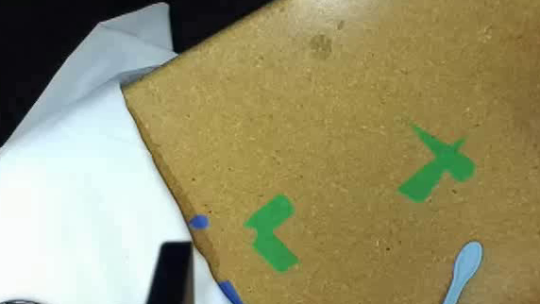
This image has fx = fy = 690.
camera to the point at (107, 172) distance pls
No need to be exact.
The depth is 62 centimeters.
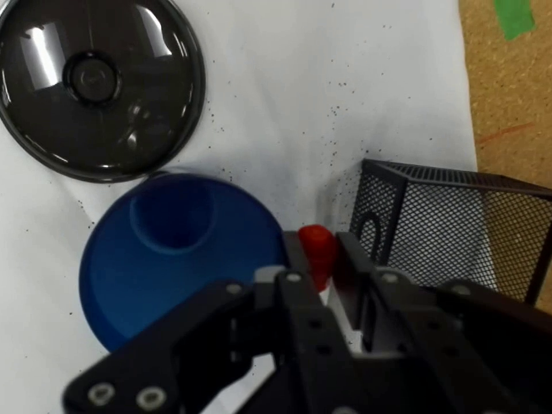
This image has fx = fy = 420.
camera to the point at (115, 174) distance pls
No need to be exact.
The depth is 26 centimeters.
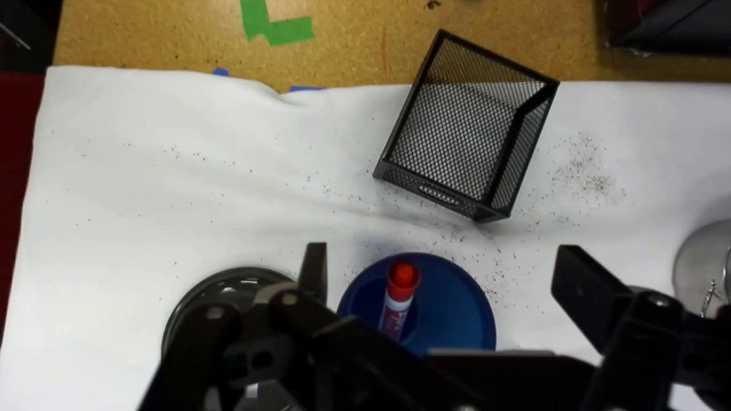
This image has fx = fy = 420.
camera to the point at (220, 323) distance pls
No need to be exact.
The depth is 10 centimeters.
